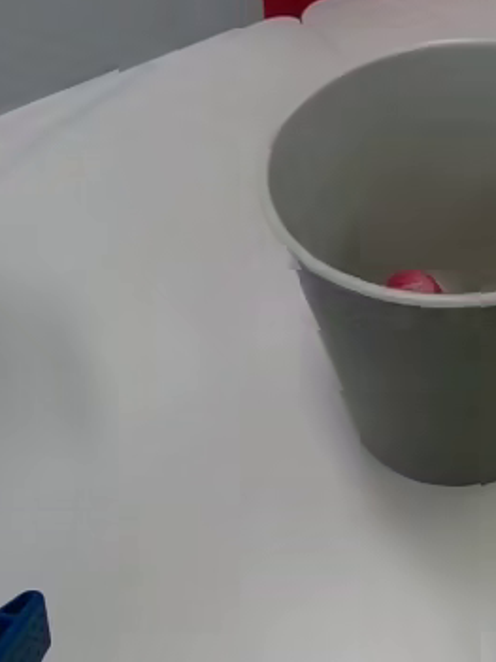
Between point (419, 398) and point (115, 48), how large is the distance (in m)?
1.47

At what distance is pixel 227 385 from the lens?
1.981ft

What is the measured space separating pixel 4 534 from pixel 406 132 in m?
0.40

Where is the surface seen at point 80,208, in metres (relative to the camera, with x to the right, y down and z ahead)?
(-0.167, -0.122, 0.782)

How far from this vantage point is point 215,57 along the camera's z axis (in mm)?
918

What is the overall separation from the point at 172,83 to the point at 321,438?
52.2 cm

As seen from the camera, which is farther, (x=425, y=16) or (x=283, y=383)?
(x=425, y=16)

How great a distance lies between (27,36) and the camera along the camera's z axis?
5.277 ft

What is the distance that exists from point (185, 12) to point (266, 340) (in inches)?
49.23

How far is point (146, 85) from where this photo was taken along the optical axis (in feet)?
2.97

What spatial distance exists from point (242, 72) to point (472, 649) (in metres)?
0.69

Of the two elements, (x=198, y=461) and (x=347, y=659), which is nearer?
(x=347, y=659)

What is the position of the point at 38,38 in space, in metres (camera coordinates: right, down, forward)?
(-0.424, -0.596, 1.617)

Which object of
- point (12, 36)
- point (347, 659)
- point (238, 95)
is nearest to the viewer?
point (347, 659)

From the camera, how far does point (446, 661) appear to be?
43.2 cm

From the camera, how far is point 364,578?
0.48m

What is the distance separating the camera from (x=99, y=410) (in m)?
0.61

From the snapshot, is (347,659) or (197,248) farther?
(197,248)

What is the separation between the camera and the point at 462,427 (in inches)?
16.55

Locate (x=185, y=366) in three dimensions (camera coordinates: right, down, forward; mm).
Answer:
(-51, 31, 626)

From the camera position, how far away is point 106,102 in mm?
897

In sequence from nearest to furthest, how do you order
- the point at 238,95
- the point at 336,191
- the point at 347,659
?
the point at 347,659
the point at 336,191
the point at 238,95

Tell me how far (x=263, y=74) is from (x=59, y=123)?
23.7 centimetres
